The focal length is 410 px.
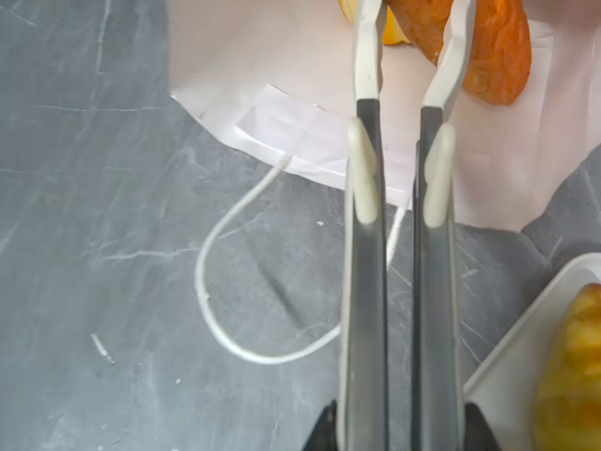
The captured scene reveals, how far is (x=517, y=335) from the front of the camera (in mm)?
216

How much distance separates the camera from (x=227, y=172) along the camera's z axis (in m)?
0.27

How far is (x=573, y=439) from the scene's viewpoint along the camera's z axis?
16.9 centimetres

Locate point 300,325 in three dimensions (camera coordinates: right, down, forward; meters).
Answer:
(0.003, 0.051, 0.238)

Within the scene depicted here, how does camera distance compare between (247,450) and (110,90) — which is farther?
(110,90)

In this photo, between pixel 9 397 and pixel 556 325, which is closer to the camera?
pixel 556 325

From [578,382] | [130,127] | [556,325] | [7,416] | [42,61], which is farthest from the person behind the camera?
[42,61]

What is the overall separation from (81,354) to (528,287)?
0.809ft

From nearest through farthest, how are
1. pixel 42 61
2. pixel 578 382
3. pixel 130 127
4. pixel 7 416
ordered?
pixel 578 382
pixel 7 416
pixel 130 127
pixel 42 61

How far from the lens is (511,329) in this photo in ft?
0.69

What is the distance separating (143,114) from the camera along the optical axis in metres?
0.29

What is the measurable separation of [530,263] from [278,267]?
0.16 meters

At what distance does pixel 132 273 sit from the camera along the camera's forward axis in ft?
0.84

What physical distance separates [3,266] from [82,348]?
0.06 m

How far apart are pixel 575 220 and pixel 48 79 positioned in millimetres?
358

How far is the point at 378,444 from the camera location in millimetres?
67

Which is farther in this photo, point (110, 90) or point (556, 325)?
point (110, 90)

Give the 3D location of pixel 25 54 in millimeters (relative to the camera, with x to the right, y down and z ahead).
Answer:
(-174, -107, 313)

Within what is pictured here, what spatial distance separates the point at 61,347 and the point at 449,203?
9.01 inches

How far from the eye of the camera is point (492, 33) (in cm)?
16.2

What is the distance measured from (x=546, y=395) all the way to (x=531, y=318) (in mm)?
44

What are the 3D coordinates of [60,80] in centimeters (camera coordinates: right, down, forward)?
(-15.0, -9.0, 30.4)

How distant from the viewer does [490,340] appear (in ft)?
0.73
